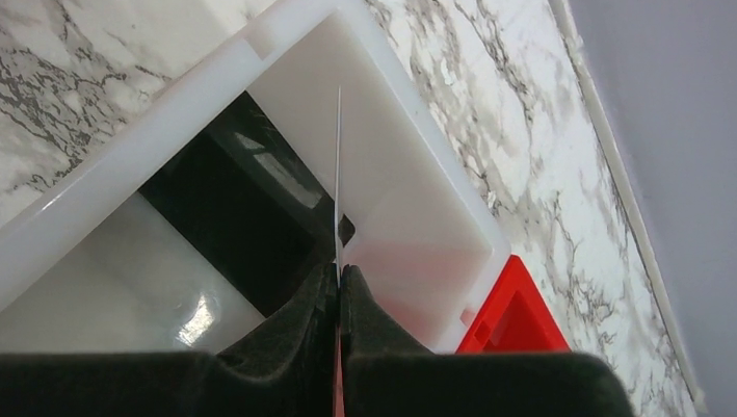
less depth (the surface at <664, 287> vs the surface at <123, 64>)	the surface at <123, 64>
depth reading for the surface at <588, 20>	0.357 meters
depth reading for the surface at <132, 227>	0.158 meters
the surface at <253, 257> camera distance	0.188 meters
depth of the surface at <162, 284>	0.164 meters
